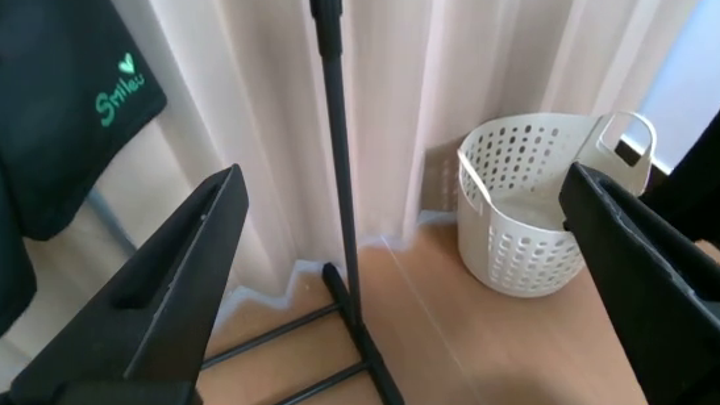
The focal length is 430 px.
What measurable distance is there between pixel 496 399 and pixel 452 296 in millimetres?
271

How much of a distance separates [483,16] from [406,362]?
2.562 feet

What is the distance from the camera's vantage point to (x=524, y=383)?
0.979 meters

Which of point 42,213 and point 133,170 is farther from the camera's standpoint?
point 133,170

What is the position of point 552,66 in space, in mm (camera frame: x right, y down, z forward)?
(452, -321, 992)

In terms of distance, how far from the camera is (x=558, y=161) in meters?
1.173

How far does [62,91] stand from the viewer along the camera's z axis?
0.493 metres

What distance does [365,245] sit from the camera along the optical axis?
126.7 cm

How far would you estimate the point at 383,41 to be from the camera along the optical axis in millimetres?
778

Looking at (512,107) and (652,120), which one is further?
(652,120)

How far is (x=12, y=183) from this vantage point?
456mm

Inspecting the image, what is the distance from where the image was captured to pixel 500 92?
3.311 feet

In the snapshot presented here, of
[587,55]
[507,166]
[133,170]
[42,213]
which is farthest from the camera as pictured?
[507,166]

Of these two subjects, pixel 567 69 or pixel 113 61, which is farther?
pixel 567 69

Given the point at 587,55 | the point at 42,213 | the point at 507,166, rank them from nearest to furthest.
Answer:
the point at 42,213
the point at 587,55
the point at 507,166

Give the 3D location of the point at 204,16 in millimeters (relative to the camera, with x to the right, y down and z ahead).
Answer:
(-221, -266, 617)

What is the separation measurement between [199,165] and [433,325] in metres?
0.683

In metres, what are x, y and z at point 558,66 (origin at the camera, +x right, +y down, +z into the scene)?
(0.471, -0.323, 0.997)

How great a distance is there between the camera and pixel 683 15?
1009 mm

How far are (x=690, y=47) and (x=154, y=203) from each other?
1.315 m

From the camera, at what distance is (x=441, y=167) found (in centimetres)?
114.1

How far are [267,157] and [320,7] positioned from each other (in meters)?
0.486

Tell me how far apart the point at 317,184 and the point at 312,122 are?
0.174 meters
